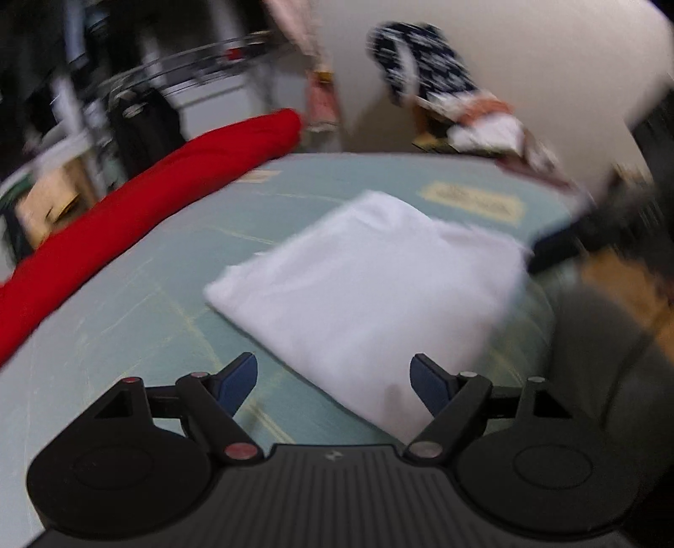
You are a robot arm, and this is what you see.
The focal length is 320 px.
Seen from the camera, the surface at 442,298 lies at a depth of 275 mm.
Comparing the folded white garment at 371,278 and the surface at 400,433, the smaller distance from the camera belongs to the surface at 400,433.
Of the surface at 351,483 and the surface at 353,256, nearest the camera position is the surface at 351,483.
The camera is separated from the surface at 121,355 by 329 mm.
